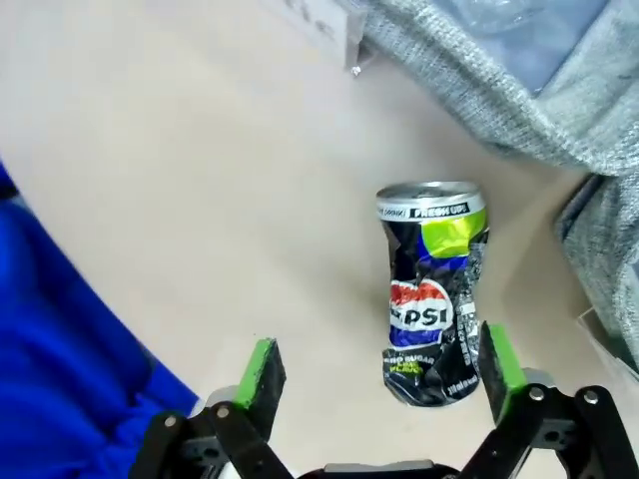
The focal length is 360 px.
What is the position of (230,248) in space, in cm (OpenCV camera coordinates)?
(-6.5, 0.3, 25.6)

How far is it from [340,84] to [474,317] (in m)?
0.152

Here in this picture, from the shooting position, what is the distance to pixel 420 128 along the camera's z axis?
0.187 meters

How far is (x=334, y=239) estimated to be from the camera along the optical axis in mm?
230

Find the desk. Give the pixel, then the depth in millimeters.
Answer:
(200, 200), 247 millimeters

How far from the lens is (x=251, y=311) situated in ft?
0.903

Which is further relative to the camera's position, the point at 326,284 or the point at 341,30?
the point at 326,284

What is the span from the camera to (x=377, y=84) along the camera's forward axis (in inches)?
7.22

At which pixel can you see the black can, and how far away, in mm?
[431, 288], 173 mm

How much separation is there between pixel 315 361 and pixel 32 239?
337 millimetres

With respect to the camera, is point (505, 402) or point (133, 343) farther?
point (133, 343)

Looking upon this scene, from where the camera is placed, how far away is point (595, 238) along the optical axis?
13.7 cm

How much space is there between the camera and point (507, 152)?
0.176 meters

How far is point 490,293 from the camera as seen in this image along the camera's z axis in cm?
21.4

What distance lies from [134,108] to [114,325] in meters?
0.240

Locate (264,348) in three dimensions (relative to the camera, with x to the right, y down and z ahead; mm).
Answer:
(-22, 41, 138)

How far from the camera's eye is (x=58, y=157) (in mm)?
274

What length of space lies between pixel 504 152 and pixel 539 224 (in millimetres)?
51

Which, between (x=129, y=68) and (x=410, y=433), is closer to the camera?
(x=129, y=68)
